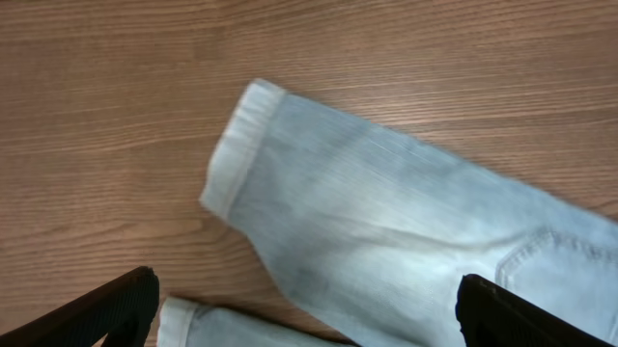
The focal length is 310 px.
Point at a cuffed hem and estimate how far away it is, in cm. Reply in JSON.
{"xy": [237, 148], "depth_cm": 33.8}
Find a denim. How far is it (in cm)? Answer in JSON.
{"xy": [372, 216], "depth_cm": 33.4}
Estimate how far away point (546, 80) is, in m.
0.333
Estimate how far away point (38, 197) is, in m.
0.342
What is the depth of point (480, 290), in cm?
8.4
